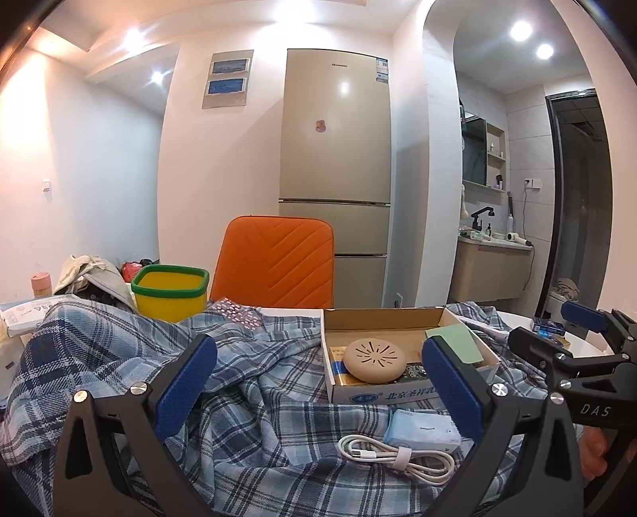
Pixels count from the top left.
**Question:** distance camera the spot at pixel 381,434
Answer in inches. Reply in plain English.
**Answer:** Looking through the camera, the spot at pixel 381,434 is about 8 in away.

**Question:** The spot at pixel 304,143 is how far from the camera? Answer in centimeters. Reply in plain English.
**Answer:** In this image, the depth of the spot at pixel 304,143 is roughly 99 cm.

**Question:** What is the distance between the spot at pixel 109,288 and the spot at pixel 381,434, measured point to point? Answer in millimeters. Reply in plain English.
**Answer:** The vector from the spot at pixel 109,288 to the spot at pixel 381,434 has a length of 433 mm.

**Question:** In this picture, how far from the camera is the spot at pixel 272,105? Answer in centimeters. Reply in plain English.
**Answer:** The spot at pixel 272,105 has a depth from the camera of 136 cm.

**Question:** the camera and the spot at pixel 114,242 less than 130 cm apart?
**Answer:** Nope

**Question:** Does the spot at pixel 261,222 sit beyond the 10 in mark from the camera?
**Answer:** Yep

